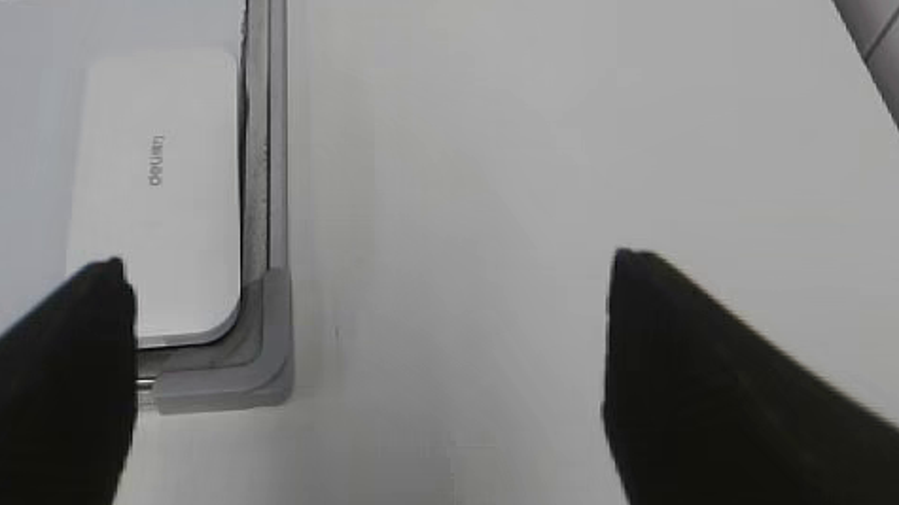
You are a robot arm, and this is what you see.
hand lateral shift for the eraser @ (156, 186) (meters; count right as positive): -0.08
end effector to the eraser @ (156, 186) axial (meters): 0.22
